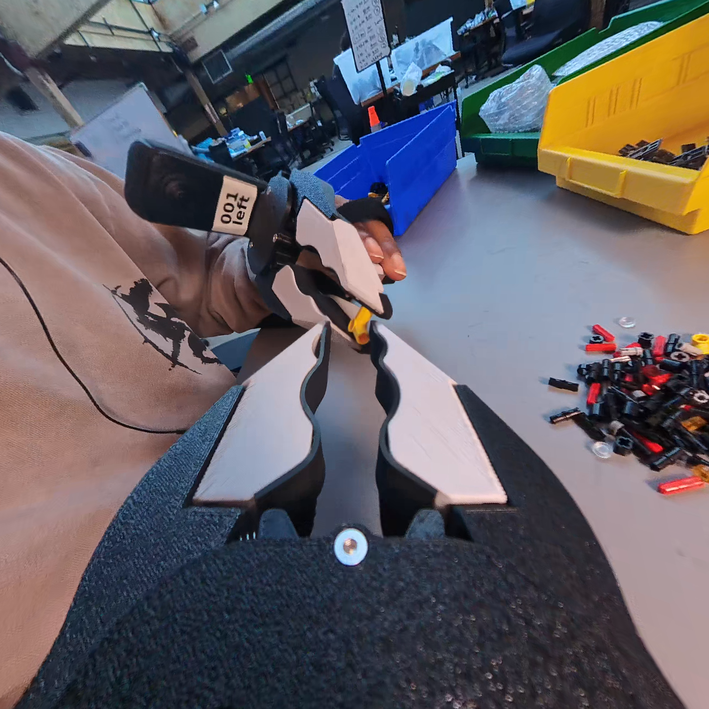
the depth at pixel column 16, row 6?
136.6 inches
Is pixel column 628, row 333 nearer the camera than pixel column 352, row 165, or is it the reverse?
pixel column 628, row 333
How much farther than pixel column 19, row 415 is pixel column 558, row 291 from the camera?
3.2 inches
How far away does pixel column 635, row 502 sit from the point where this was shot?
5.5 inches
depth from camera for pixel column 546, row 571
2.0 inches
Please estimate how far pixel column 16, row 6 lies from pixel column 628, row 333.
261.4 inches
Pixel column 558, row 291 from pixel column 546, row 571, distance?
10.3 inches
